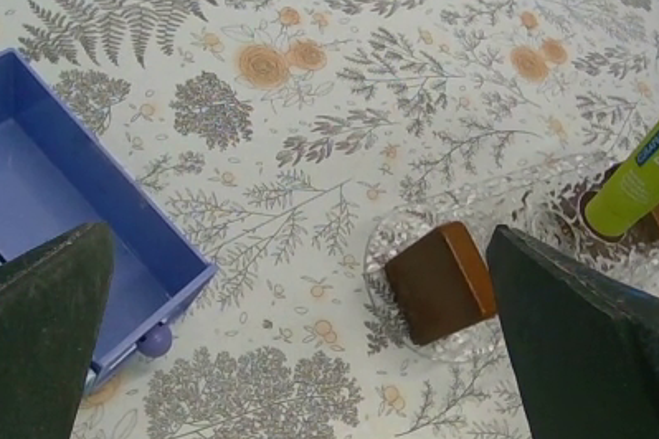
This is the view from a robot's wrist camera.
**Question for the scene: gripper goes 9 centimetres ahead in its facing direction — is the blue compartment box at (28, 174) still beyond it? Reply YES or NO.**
YES

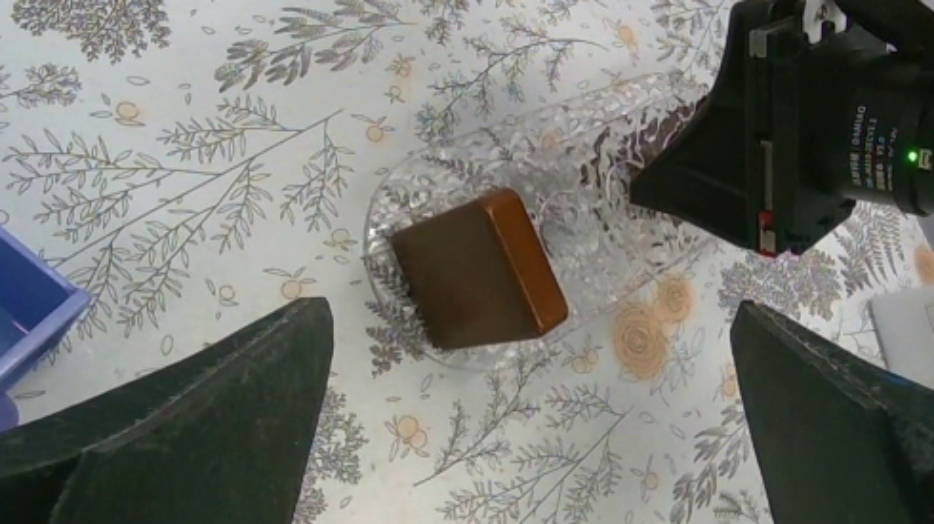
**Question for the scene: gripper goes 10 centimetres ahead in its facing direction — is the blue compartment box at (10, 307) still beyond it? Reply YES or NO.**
NO

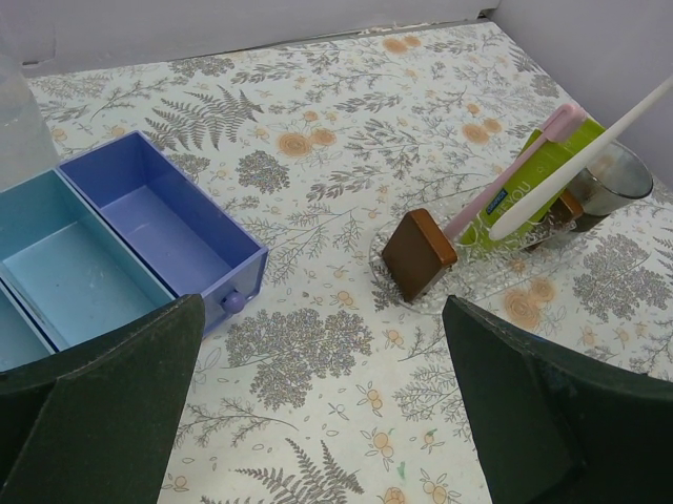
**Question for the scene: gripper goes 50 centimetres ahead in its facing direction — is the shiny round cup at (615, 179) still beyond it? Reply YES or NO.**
NO

